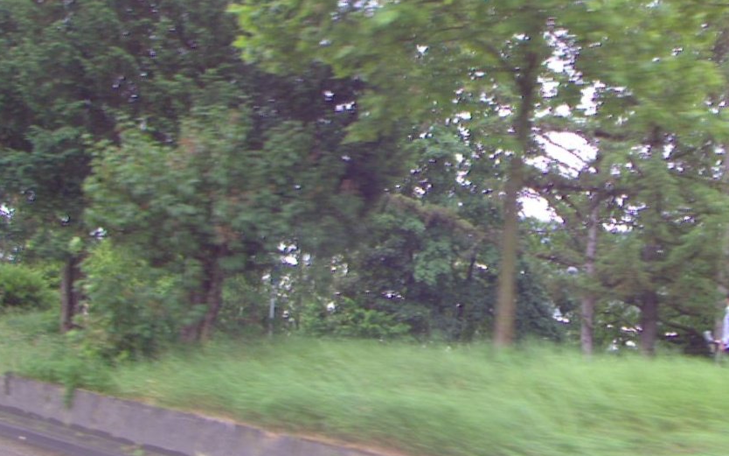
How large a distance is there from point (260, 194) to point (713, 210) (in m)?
12.5

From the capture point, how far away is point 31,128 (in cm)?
1217

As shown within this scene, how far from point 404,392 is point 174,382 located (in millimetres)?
3028

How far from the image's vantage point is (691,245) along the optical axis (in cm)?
1806

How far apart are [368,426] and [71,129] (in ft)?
23.0

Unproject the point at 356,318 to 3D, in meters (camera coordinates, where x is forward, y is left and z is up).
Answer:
(30.10, 0.27, -3.03)

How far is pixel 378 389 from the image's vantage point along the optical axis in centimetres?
834

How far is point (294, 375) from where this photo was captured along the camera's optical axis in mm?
9311

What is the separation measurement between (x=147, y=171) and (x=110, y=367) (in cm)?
258

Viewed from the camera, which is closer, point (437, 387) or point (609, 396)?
point (609, 396)

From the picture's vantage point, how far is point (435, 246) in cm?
3029

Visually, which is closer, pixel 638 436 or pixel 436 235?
pixel 638 436

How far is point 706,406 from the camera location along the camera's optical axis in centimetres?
696

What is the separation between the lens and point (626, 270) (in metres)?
19.5

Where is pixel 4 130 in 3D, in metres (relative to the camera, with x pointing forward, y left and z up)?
(13.95, 5.43, 1.35)

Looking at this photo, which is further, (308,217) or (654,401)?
(308,217)

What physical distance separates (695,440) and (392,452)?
2653 millimetres

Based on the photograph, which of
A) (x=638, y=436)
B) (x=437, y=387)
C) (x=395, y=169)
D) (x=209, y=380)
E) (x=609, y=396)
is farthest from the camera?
(x=395, y=169)

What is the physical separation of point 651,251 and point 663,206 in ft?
5.40

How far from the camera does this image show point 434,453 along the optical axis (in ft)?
23.8

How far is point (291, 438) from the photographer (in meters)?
8.24

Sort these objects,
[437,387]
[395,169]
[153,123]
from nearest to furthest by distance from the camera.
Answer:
[437,387]
[153,123]
[395,169]

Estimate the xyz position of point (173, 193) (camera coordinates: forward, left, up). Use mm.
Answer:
(10498, 2217, 349)
